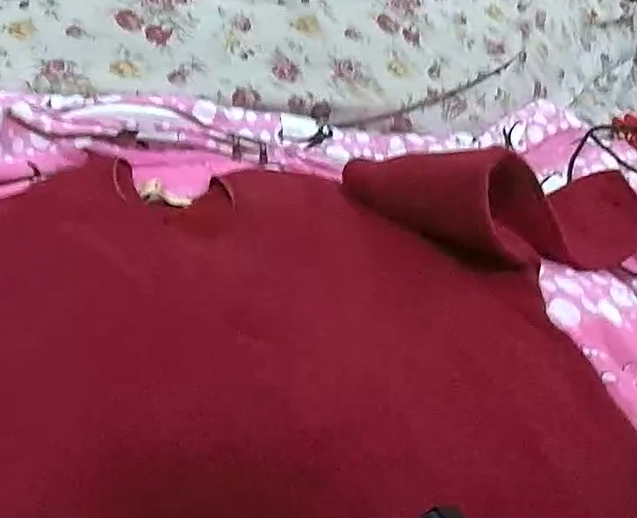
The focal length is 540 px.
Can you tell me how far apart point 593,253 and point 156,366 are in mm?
354

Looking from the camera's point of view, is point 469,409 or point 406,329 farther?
point 406,329

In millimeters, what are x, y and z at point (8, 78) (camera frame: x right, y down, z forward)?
(-238, -159, 364)

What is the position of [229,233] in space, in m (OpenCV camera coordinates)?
(-0.053, -0.015, 0.320)

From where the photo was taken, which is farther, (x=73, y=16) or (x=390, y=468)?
(x=73, y=16)

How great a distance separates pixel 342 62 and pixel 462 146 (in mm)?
138

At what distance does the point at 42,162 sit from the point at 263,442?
0.983ft

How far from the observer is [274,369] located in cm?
22.1

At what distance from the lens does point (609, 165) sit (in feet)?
1.55

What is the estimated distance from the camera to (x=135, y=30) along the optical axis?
1.359 ft

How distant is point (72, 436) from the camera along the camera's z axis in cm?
17.0

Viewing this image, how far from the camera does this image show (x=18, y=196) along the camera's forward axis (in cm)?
33.7

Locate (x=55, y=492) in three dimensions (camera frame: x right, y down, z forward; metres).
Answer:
(-0.086, 0.077, 0.149)

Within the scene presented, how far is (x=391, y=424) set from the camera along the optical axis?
8.14 inches

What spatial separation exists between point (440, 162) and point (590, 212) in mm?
199

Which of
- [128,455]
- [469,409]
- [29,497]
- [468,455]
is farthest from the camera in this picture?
[469,409]

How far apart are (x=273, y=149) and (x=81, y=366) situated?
0.28 metres

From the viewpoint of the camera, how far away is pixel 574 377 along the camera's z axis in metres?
0.25

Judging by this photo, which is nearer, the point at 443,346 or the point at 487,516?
the point at 487,516

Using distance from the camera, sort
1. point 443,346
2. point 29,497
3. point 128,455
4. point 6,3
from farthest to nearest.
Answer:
point 6,3
point 443,346
point 128,455
point 29,497

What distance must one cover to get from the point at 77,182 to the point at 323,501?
28.0 cm

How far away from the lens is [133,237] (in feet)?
0.97

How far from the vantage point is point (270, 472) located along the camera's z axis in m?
0.18
